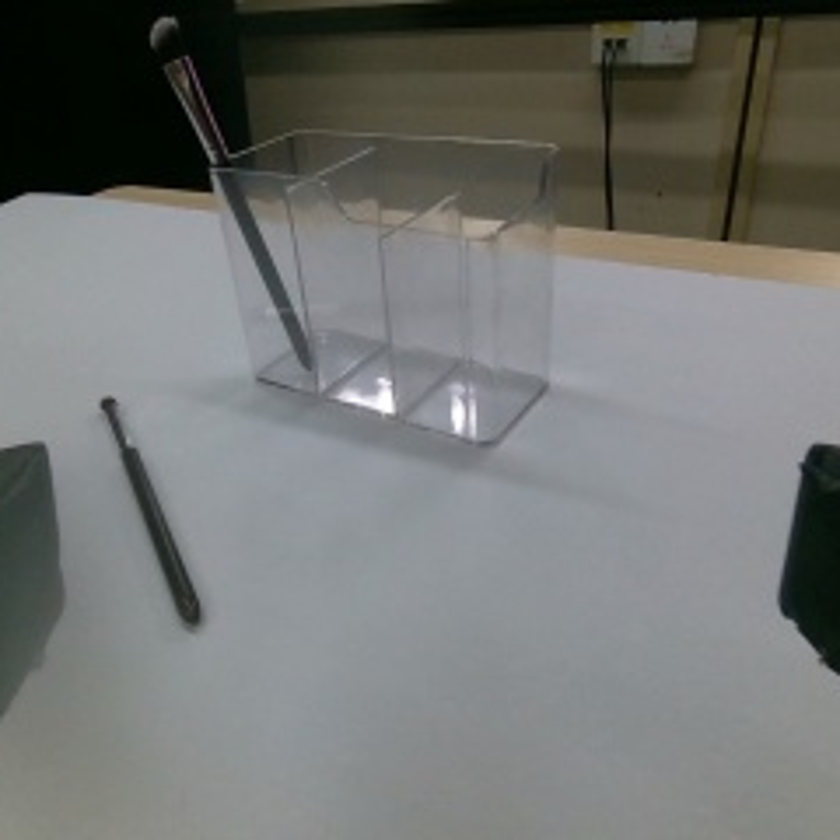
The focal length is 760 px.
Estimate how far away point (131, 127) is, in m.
1.203
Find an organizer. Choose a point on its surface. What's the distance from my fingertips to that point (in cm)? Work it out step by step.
Where the fingertips would meet: at (411, 462), depth ~ 11.2 cm
Organizer: at (386, 229), depth ~ 26.7 cm
Forward = object depth - fingertip depth = 26.7 - 11.2 = 15.5 cm
Right of the fingertips ~ 0.3 cm
Down from the fingertips ~ -7.3 cm
Straight-line distance = sqrt(forward**2 + right**2 + down**2) = sqrt(15.5**2 + 0.3**2 + (-7.3)**2) = 17.1 cm
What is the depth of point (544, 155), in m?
0.277
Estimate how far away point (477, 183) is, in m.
0.299
